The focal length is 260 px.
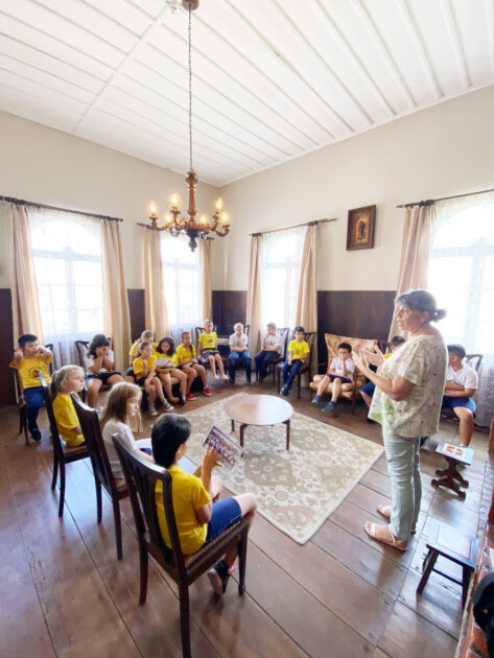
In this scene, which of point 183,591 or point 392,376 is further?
point 392,376

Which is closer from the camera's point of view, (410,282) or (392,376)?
(392,376)

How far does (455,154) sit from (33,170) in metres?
5.08

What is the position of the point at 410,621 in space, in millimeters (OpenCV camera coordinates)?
(767, 1371, 1234)

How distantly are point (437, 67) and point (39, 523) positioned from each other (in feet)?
16.3

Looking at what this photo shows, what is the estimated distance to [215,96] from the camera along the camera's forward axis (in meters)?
2.87

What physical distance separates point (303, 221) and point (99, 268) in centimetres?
326

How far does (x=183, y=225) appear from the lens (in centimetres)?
237

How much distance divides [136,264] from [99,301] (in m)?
0.85

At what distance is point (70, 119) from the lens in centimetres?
332

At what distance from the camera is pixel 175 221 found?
2.35 m

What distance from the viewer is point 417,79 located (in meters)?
2.66

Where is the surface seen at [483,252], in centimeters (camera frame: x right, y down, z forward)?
(255, -83, 285)

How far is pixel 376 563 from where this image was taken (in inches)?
59.1

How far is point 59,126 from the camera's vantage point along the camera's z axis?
11.4 feet

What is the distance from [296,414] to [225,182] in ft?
15.2

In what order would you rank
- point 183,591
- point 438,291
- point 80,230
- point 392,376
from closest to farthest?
1. point 183,591
2. point 392,376
3. point 438,291
4. point 80,230

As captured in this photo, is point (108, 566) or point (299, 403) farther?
point (299, 403)

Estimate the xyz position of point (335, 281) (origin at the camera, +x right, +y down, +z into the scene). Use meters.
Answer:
(1.36, -0.73, 4.03)

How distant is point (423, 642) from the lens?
1.16 meters

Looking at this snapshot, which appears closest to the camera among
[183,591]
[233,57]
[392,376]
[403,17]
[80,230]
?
[183,591]

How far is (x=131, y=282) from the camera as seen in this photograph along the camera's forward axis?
14.4 feet

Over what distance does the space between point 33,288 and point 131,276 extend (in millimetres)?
1333
